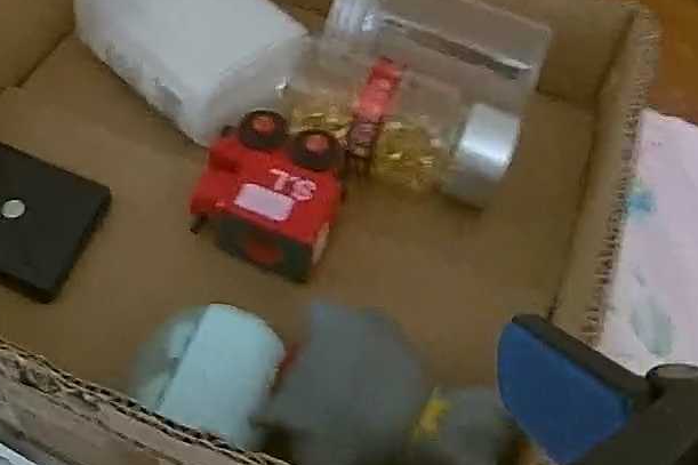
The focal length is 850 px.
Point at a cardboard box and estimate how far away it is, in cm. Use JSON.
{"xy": [5, 71], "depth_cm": 35.4}
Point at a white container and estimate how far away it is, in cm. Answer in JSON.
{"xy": [176, 24], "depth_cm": 33.9}
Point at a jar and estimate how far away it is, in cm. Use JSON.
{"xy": [404, 127], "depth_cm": 30.9}
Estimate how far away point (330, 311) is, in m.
0.257
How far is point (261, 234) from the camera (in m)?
0.290
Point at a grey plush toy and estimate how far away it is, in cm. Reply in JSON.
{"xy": [354, 401], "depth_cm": 23.4}
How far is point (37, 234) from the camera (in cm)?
30.5
